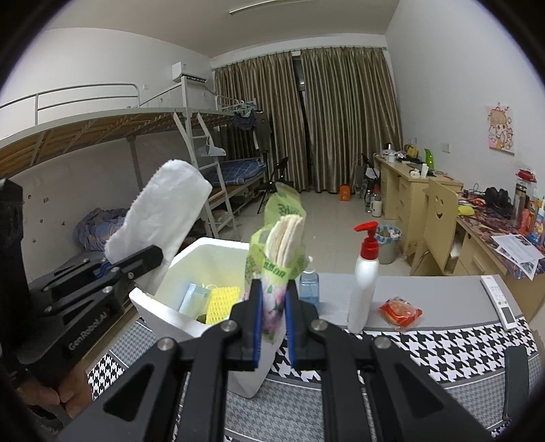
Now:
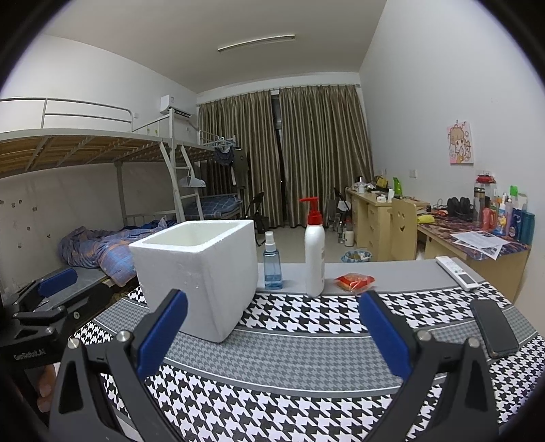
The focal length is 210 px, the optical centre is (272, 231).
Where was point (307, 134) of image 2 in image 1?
[332, 96]
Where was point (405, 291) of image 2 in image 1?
[450, 326]
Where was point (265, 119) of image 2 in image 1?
[287, 80]
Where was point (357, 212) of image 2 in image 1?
[387, 182]
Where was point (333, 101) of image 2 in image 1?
[359, 63]
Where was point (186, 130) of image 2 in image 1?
[202, 95]
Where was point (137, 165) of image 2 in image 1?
[152, 136]
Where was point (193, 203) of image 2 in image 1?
[214, 171]
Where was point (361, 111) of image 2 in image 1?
[389, 75]
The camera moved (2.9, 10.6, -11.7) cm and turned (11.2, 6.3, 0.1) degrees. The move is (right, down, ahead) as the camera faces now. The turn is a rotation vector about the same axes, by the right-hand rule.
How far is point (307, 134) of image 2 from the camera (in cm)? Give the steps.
In image 1: (332, 96)
Lens distortion: too large to triangulate
Estimated depth ~ 354.1 cm
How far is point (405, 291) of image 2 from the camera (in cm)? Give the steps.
In image 1: (450, 326)
Lens distortion: too large to triangulate
Estimated depth ~ 37.6 cm
